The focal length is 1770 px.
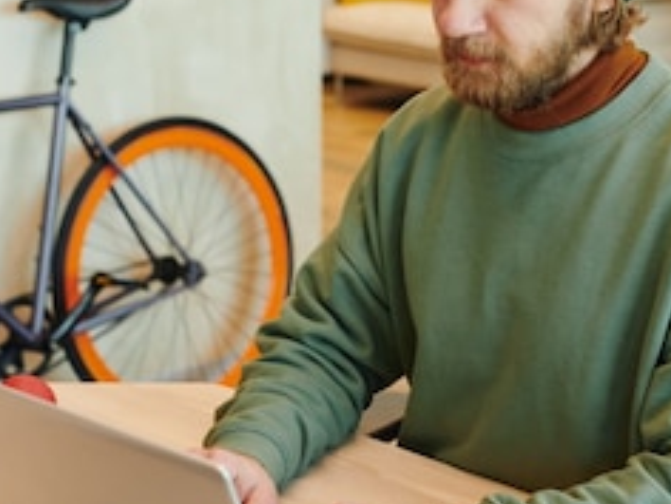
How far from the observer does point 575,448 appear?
5.66 feet

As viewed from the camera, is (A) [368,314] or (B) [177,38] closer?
(A) [368,314]

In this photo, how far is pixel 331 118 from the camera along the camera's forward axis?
7.92 meters

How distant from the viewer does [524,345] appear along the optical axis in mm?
1736

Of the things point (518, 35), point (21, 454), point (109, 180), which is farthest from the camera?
point (109, 180)

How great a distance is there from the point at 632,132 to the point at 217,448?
1.65 ft

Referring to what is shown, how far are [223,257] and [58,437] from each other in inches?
114

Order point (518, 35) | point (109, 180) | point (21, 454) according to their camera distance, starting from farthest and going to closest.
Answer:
point (109, 180), point (518, 35), point (21, 454)

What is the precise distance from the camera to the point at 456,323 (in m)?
1.78

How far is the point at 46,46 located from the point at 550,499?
93.6 inches

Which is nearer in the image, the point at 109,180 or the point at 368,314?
the point at 368,314

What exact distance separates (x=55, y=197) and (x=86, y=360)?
379mm

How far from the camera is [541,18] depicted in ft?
5.40

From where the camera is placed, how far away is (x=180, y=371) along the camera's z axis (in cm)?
417

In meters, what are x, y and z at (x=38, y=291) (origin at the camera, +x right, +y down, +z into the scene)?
(-0.60, 0.08, 3.61)

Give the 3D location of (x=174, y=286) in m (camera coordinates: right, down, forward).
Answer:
(-0.35, 0.07, 3.88)

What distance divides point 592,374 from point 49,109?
7.33 ft

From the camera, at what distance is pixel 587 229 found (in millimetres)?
1692

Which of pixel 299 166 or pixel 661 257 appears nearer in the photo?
pixel 661 257

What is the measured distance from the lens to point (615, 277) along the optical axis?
5.50ft

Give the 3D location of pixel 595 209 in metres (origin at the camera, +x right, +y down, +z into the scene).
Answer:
(0.25, -0.04, 1.69)

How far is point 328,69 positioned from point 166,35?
4395 millimetres

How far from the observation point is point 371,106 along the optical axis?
818cm
